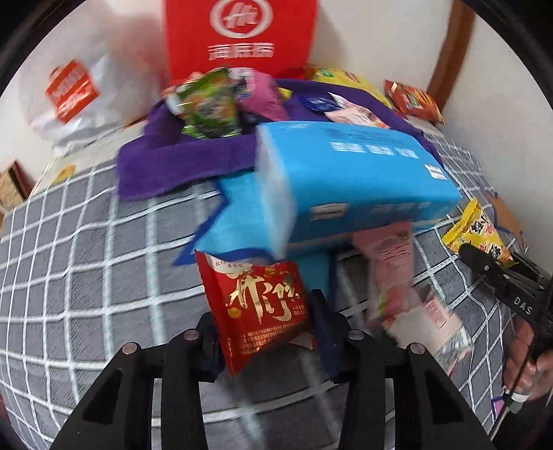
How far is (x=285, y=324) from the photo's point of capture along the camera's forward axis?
9.3 centimetres

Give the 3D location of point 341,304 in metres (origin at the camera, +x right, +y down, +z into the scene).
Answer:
(0.044, 0.041, 0.128)

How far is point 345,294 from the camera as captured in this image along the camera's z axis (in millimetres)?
131

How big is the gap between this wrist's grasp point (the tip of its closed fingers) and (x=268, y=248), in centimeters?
3.2

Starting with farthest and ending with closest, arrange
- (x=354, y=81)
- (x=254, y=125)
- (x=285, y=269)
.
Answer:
(x=354, y=81), (x=254, y=125), (x=285, y=269)

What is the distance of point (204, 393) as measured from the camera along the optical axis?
9.0cm

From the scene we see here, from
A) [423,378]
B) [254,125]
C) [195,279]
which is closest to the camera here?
[423,378]

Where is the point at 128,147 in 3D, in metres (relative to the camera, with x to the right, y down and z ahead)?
(-0.131, -0.085, 0.148)

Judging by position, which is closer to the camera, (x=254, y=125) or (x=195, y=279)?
(x=195, y=279)

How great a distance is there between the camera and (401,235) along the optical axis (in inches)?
5.04

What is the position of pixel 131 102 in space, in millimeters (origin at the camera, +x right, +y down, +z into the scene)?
(-216, -211, 222)

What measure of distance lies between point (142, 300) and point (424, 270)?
0.216 m

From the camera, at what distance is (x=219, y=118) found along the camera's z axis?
169 mm

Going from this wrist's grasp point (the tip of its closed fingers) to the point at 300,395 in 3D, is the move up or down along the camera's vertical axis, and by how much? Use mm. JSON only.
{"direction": "down", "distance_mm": 50}

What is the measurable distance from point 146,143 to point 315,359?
20.6 cm

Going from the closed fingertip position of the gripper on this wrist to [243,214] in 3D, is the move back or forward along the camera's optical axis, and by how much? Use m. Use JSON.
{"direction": "forward", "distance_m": 0.027}

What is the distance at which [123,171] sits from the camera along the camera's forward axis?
0.484ft

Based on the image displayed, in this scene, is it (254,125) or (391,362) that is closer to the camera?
(391,362)

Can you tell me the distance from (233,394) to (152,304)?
7.4cm

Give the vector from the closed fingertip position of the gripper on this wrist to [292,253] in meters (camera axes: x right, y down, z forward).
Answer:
(0.013, -0.027, 0.004)

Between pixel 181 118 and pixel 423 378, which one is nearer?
pixel 423 378

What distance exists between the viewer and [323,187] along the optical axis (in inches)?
4.02

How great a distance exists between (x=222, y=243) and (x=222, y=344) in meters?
0.078

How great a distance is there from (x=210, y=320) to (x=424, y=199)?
14.6cm

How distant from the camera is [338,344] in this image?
0.074 m

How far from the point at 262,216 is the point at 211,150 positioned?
66mm

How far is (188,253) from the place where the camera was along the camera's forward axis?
0.449ft
